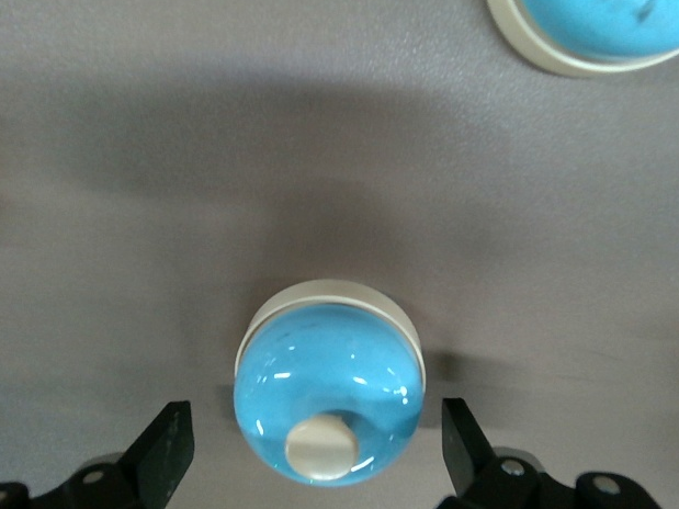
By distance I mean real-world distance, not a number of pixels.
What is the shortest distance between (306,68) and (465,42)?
0.045m

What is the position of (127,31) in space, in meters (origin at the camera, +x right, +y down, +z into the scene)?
(-0.060, -0.064, 0.120)

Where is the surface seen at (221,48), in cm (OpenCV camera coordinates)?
(-3.4, -5.9, 12.0)

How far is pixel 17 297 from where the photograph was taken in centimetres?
15.0

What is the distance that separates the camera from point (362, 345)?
121 mm

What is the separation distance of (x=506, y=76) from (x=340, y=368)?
0.309 feet

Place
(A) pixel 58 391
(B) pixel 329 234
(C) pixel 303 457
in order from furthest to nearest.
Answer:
1. (A) pixel 58 391
2. (B) pixel 329 234
3. (C) pixel 303 457

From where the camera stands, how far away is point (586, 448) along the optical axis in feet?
0.518

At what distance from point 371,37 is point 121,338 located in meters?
0.131

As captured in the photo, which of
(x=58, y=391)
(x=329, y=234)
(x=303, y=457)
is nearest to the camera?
(x=303, y=457)

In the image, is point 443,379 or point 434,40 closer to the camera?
point 434,40

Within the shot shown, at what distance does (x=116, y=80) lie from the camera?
125mm

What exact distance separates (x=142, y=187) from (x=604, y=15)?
0.428 ft

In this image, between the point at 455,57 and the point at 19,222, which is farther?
the point at 19,222

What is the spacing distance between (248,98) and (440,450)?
14.3 cm

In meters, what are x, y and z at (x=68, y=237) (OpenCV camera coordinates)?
(-0.090, -0.006, 0.142)

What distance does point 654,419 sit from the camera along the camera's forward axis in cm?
15.2

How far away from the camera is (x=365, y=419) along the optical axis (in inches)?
4.61

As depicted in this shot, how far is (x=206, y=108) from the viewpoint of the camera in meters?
0.126

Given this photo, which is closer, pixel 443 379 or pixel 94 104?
pixel 94 104

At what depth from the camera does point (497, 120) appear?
12.2 centimetres

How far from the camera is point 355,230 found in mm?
136

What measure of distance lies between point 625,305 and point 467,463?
75 millimetres
